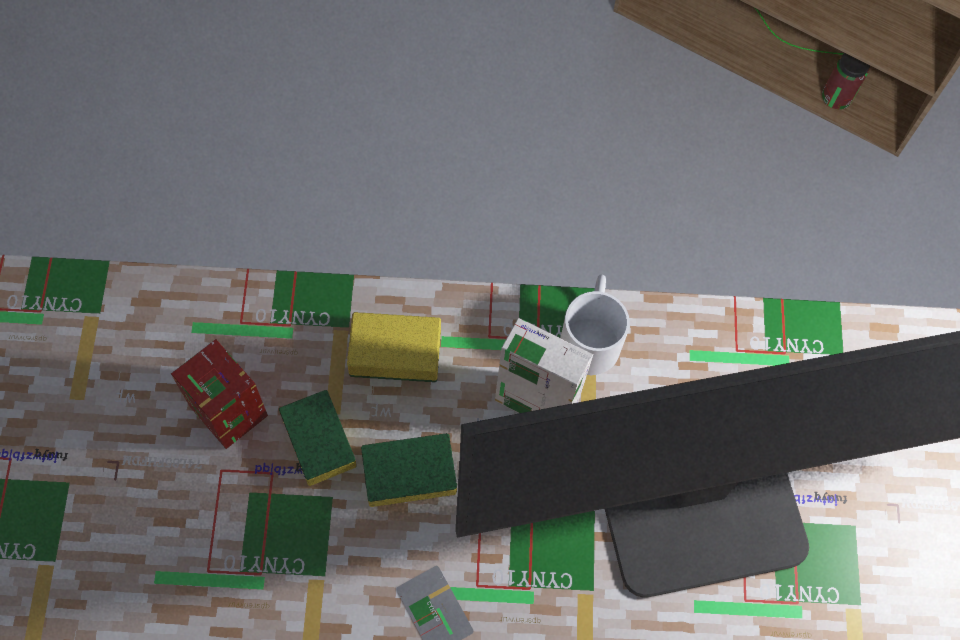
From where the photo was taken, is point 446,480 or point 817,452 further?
point 446,480

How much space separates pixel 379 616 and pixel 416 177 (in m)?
1.286

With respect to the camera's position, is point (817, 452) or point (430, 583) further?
point (430, 583)

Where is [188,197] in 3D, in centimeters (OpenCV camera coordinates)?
(-58.1, -24.4, 247.9)

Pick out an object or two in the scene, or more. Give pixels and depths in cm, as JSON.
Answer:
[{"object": "box", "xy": [220, 393], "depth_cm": 135.7}, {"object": "sponge", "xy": [409, 470], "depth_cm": 141.8}]

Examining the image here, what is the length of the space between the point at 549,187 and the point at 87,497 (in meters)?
1.324

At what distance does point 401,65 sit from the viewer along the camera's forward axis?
2.614m

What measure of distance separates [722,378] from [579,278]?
1.458 m

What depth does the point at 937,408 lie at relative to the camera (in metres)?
1.201

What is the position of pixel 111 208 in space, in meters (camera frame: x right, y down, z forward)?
(-0.730, -0.221, 2.464)

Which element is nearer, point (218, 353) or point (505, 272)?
point (218, 353)

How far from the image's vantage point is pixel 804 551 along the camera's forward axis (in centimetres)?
141.7

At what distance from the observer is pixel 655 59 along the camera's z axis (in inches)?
103.93

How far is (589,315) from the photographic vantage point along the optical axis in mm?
1515

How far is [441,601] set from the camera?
1.392 meters

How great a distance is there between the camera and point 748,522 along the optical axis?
1.428m

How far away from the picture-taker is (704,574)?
140.4cm

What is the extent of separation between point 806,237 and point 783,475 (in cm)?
113.2
